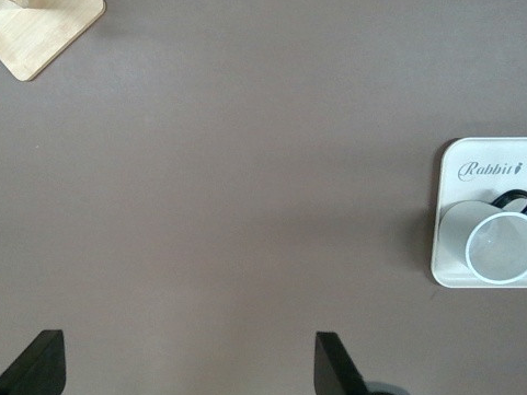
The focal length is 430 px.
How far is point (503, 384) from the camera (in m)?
0.663
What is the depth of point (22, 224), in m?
0.634
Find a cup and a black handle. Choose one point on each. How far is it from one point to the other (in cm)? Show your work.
Cup: pixel (499, 242), depth ≈ 60.5 cm
Black handle: pixel (501, 201), depth ≈ 58.9 cm
Difference across the image ≈ 5.9 cm
Depth difference = 60.5 - 58.9 = 1.6 cm
Straight-line distance = √(difference across the image² + depth difference²) = √(5.9² + 1.6²) = 6.1 cm
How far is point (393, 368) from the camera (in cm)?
66.3
